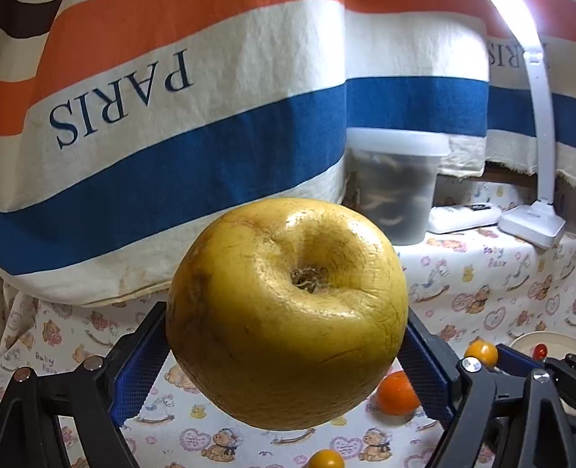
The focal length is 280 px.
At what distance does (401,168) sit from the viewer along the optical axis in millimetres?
230

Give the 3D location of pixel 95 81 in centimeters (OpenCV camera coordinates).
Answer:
(-14.7, -11.6, 15.7)

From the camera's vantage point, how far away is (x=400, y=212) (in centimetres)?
24.9

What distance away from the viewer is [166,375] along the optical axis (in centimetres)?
26.3

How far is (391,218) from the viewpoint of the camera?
0.829ft

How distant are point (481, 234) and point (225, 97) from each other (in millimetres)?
298

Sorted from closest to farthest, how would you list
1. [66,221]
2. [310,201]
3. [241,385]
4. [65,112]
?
[241,385]
[310,201]
[65,112]
[66,221]

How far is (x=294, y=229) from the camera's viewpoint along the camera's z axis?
8.9 centimetres

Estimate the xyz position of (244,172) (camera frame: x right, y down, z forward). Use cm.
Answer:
(-3.1, -4.4, 19.9)

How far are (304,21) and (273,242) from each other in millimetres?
182

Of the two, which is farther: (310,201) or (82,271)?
(82,271)

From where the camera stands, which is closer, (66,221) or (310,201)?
(310,201)

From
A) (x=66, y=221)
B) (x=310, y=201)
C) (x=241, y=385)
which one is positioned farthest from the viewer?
(x=66, y=221)

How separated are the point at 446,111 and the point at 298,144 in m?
0.185

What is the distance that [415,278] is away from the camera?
0.808 ft

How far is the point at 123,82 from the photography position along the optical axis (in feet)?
0.556

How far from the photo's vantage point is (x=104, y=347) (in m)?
0.263

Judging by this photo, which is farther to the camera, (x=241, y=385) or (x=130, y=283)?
(x=130, y=283)

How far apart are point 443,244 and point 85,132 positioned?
33.7 centimetres

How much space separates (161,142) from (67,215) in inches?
4.09

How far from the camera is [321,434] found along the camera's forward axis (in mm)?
207

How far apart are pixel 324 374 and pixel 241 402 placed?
27 millimetres

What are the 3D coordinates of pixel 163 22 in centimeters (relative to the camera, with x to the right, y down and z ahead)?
(-9.7, -16.6, 16.1)
